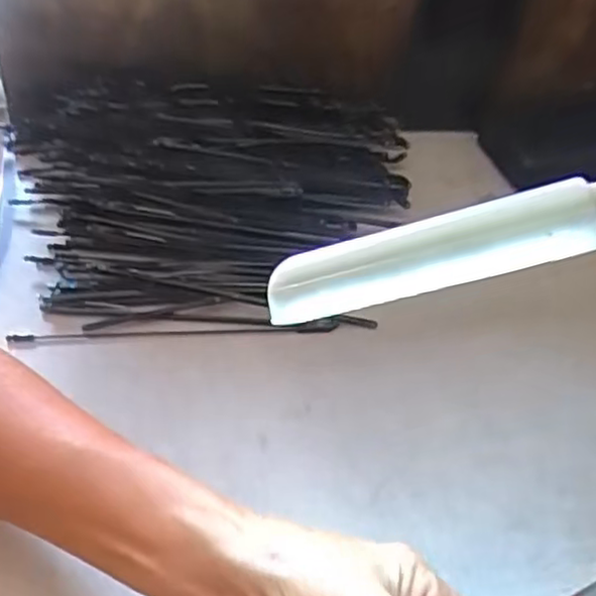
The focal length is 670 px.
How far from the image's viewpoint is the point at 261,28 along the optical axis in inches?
23.86

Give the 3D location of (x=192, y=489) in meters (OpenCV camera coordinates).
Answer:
(-0.038, 0.070, 0.232)

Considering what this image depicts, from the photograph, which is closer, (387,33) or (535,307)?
(535,307)

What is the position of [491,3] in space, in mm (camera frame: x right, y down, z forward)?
(147, -227, 604)

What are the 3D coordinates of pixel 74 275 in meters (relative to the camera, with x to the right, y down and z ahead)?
(-0.148, -0.014, 0.429)

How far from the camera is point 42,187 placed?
480 mm

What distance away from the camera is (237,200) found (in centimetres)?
48.6

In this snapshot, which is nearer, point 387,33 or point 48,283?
point 48,283

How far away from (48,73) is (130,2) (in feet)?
0.275

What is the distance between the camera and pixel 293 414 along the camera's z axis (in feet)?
1.269

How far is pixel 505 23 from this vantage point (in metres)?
0.624

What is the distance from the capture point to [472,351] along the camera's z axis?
1.419 ft

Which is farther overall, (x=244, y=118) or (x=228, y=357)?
(x=244, y=118)

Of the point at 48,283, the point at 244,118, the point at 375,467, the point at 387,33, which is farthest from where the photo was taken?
the point at 387,33

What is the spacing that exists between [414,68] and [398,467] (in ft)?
1.350

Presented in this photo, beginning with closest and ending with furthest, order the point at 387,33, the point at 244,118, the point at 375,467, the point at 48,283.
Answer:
the point at 375,467 → the point at 48,283 → the point at 244,118 → the point at 387,33

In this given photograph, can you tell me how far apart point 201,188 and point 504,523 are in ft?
0.959

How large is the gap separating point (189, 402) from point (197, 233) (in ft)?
0.444

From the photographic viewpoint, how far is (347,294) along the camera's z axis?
185 millimetres

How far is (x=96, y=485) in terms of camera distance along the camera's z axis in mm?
236

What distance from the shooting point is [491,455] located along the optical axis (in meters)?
0.392

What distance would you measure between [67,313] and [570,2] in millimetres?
465

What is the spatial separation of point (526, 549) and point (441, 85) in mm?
454
